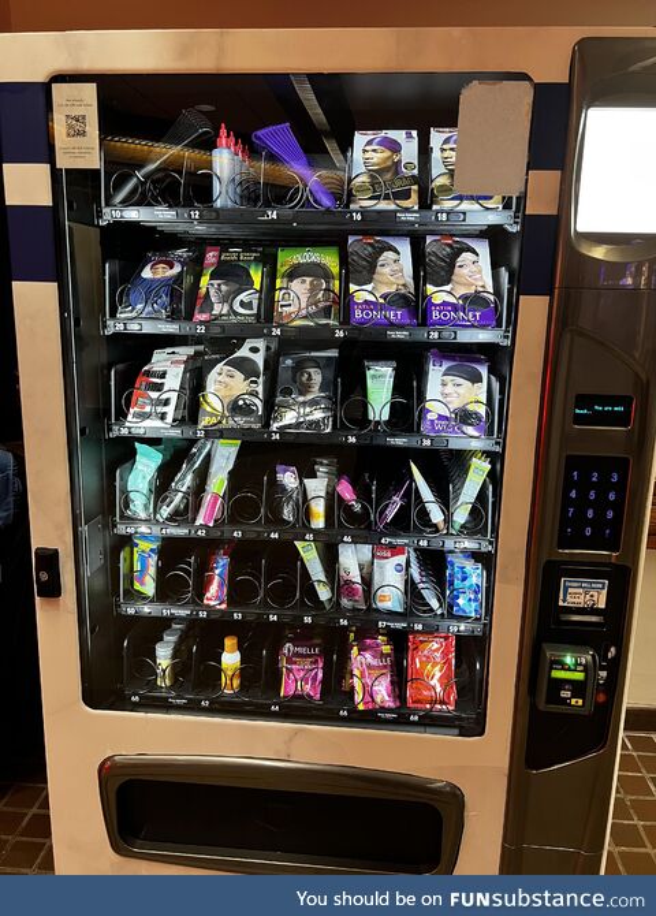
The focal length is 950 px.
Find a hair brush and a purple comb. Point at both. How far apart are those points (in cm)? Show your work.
Hair brush: pixel (172, 145), depth ≈ 177.3 cm
Purple comb: pixel (293, 159), depth ≈ 177.5 cm
Gap across the image ≈ 22.5 cm
Depth gap = 177.5 − 177.3 = 0.2 cm
Total distance = √(gap across the image² + depth gap²) = √(22.5² + 0.2²) = 22.5 cm
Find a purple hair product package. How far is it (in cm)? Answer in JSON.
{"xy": [380, 282], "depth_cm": 178.3}
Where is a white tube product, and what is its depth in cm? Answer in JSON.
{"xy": [222, 170], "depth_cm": 173.7}
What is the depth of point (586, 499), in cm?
162.4
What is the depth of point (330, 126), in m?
1.80
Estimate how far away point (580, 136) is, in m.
1.52
